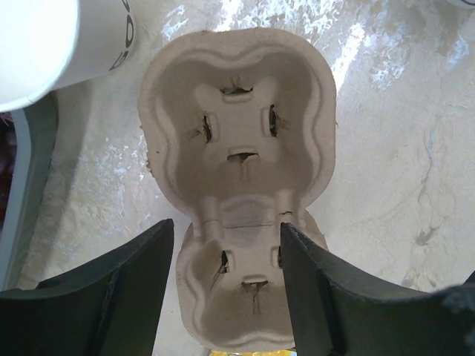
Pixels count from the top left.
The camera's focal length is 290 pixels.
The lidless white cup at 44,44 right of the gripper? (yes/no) No
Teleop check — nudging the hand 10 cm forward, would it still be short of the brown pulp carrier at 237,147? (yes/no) No
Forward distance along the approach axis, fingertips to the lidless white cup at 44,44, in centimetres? 3.7
